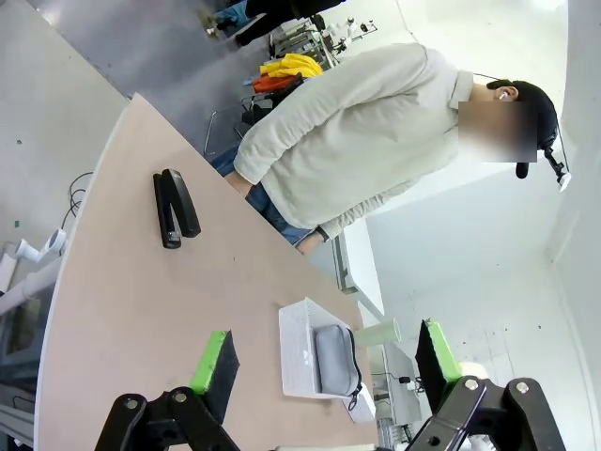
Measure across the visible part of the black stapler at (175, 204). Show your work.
Physical span ≈ 10.5 cm
Opposite edges: (168, 169), (181, 235)
Span in pixels = sqrt((181 - 168)^2 + (235 - 169)^2) = 67 px
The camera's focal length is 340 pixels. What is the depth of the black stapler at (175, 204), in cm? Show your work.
Distance from the camera = focal length * physical span / span in pixels = 340 * 10.5 / 67 = 53.3 cm
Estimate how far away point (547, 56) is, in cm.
229.1
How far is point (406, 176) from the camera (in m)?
0.870
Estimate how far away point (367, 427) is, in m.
1.033
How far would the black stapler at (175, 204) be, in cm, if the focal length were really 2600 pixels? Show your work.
Distance from the camera = focal length * physical span / span in pixels = 2600 * 10.5 / 67 = 407.5 cm
